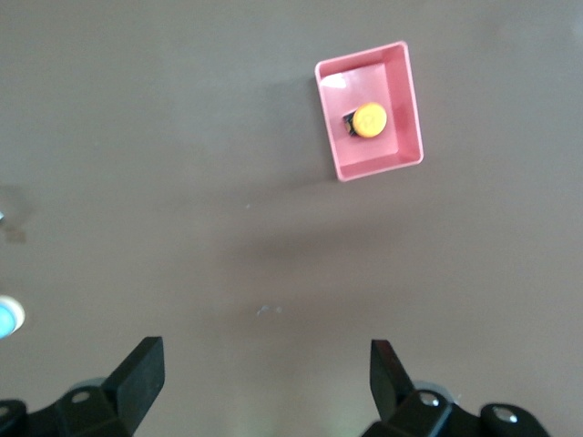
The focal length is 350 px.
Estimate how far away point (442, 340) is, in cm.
58.7
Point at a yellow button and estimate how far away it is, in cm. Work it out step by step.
Position in the image: (369, 122)
Edge pixels: (352, 120), (386, 120)
Apparent size = 386 - 352 = 34 px
Real size ≈ 4.0 cm
Depth = focal length × real size / apparent size = 350 × 4.0 / 34 = 41.2 cm
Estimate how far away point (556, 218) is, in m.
0.537
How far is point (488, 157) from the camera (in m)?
0.511
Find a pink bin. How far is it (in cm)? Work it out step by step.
Position in the image: (375, 75)
Edge pixels: (325, 121), (415, 102)
Apparent size = √((415 - 325)² + (121 - 102)²) = 92 px
Real size ≈ 12.3 cm
Depth = focal length × real size / apparent size = 350 × 12.3 / 92 = 46.8 cm
